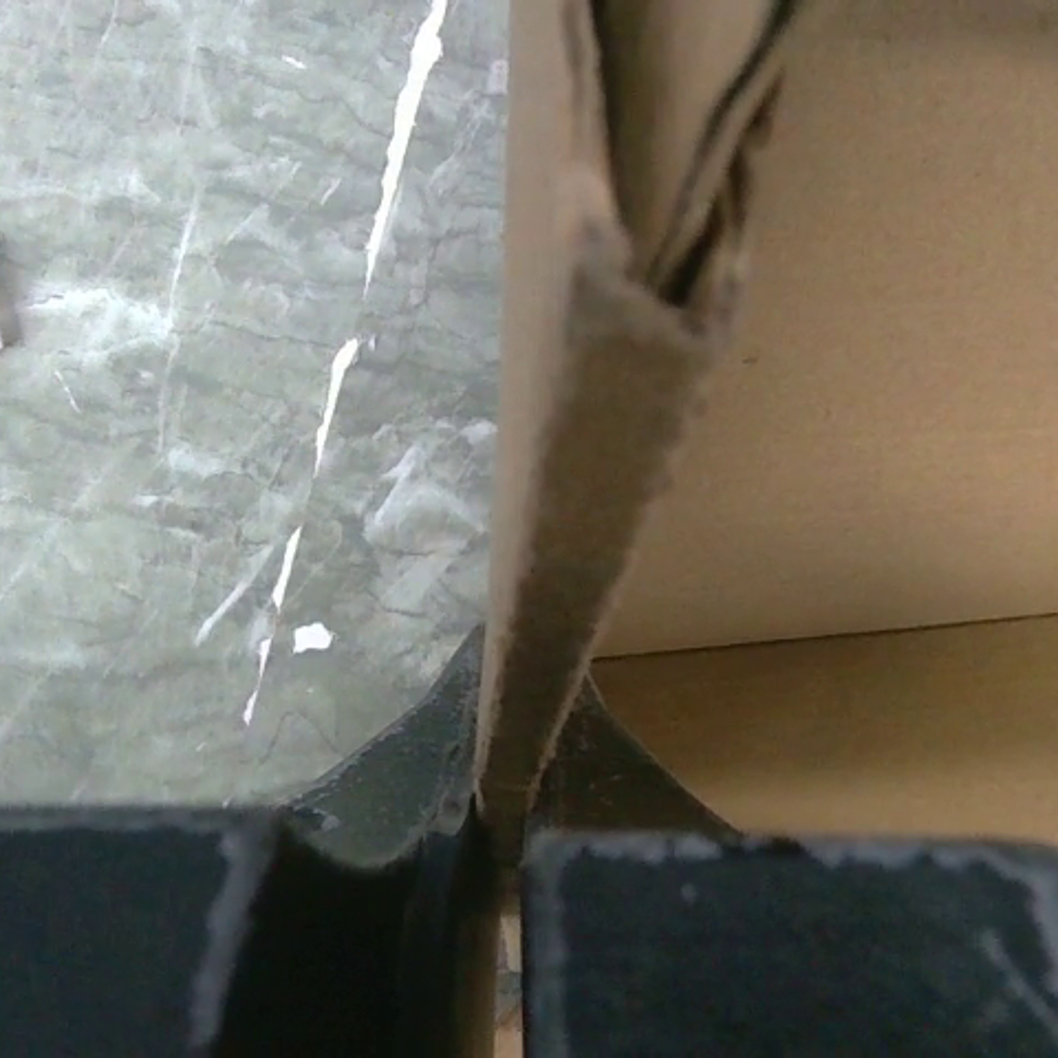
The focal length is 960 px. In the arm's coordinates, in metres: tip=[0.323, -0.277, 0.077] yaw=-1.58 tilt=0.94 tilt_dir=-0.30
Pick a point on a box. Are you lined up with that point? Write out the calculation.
Box: pixel (1028, 585)
Going straight down, the gripper lands at: (435, 613)
Gap right in the picture ≈ 0.128 m
Gap up in the picture ≈ 0.006 m
Picture right, in the arm's axes = (cos(yaw), sin(yaw)) = (cos(-1.58), sin(-1.58)) = (-0.009, -1.000)
Picture up, in the arm's axes = (-sin(yaw), cos(yaw)) = (1.000, -0.009)
Move = gap right × picture right + gap up × picture up = 0.128 × (-0.009, -1.000) + 0.006 × (1.000, -0.009) = (0.005, -0.128) m
Goal = tip + move = (0.323, -0.277) + (0.005, -0.128) = (0.328, -0.405) m
Length of the move = √(0.005² + (-0.128)²) = 0.128 m
Lined up (within 0.02 m)? 0.128 ≥ 0.02, so no
